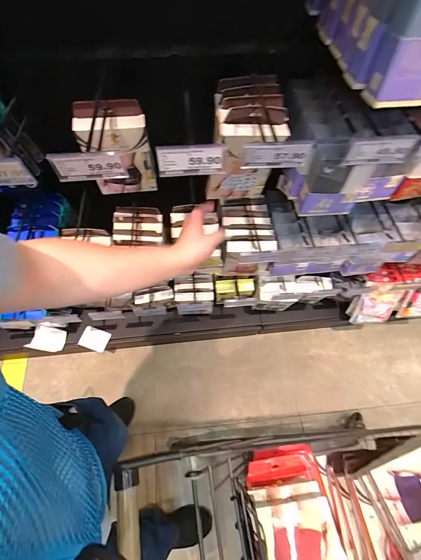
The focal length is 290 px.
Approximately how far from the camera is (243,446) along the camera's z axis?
2.410 feet

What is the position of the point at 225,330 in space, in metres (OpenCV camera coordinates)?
(0.061, 0.209, 1.184)

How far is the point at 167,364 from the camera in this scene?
1.233 m

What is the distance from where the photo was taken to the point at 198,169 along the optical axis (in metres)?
0.427

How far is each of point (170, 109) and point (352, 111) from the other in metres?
0.428

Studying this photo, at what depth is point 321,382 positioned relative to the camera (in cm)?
119.4

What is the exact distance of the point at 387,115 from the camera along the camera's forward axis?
551 millimetres

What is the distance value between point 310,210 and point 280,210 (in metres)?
0.205

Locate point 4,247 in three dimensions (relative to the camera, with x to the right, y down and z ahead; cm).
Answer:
(-21.9, -3.4, 30.5)

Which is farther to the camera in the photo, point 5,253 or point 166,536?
point 166,536

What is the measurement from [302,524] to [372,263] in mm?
672

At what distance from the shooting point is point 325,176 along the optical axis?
547 millimetres

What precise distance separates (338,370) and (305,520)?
2.760ft

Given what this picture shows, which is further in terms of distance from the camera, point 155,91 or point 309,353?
point 309,353

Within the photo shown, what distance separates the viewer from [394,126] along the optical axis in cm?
54.5

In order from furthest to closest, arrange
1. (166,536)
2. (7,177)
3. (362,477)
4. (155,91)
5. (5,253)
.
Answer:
(166,536), (155,91), (362,477), (7,177), (5,253)

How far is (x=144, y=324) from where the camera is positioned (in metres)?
1.171

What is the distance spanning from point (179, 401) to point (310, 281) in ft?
2.305

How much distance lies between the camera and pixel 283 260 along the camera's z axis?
2.624 feet

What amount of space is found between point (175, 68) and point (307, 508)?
848 mm

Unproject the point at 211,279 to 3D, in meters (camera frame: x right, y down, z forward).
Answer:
(0.004, -0.001, 0.984)

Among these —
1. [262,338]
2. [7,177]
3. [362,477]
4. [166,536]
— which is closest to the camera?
[7,177]

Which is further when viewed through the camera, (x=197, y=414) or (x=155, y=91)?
(x=197, y=414)
